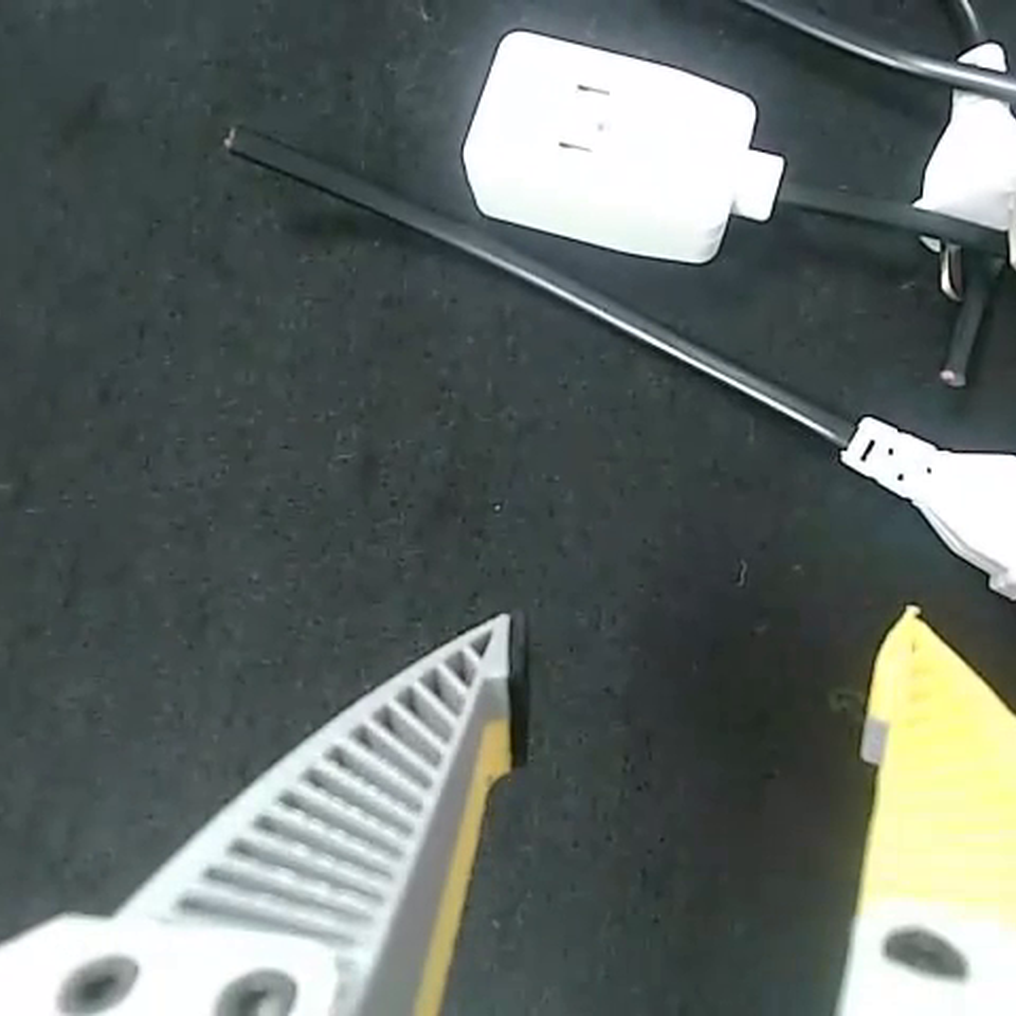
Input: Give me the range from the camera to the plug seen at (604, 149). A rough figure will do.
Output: 17 centimetres.
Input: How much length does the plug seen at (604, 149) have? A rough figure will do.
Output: 6 centimetres.
